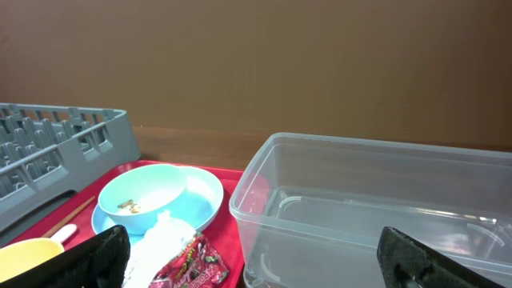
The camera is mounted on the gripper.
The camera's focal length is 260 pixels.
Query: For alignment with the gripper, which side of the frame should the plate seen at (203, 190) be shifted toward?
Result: right
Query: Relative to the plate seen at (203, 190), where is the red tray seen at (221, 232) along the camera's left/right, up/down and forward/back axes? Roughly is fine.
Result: right: 4 centimetres, then down: 4 centimetres, then back: 7 centimetres
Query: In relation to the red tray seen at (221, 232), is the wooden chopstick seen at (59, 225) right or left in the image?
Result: left
